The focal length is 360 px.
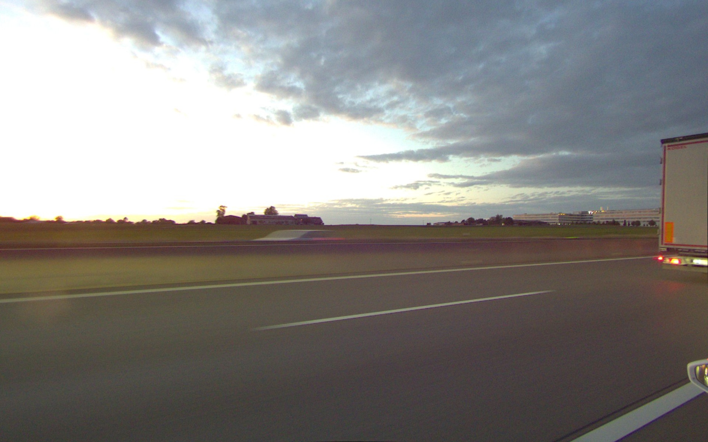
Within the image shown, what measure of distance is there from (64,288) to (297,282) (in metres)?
4.68

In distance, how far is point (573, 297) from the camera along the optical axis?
757cm

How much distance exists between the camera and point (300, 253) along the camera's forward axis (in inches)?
396

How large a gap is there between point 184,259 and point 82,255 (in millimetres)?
1945

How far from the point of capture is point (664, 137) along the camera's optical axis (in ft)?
31.0

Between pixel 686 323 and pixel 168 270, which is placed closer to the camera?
pixel 686 323

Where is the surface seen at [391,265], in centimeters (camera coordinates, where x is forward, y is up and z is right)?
(1141, -125, 107)

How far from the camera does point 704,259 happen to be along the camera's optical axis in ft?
35.2

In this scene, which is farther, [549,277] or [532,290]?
[549,277]

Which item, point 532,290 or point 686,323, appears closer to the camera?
point 686,323

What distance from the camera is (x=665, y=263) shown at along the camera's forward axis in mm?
9495

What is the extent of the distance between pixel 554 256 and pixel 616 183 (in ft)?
20.9

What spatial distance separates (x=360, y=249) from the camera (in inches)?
433

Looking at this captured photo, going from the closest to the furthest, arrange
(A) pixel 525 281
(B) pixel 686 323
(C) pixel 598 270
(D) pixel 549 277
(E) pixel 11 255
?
(B) pixel 686 323 < (E) pixel 11 255 < (A) pixel 525 281 < (D) pixel 549 277 < (C) pixel 598 270

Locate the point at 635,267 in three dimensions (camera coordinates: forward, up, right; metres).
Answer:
(13.41, -1.56, 10.30)

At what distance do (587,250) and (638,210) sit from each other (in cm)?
839

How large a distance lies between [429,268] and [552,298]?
4680 millimetres

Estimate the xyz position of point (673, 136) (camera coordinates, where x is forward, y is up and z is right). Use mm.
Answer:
(9316, 2156, 8120)

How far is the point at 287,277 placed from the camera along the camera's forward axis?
31.1 ft

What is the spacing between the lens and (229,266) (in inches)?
356

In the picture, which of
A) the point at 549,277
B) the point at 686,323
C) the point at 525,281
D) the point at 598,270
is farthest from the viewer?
the point at 598,270

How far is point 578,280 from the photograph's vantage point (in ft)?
32.8

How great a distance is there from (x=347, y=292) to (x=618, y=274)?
359 inches
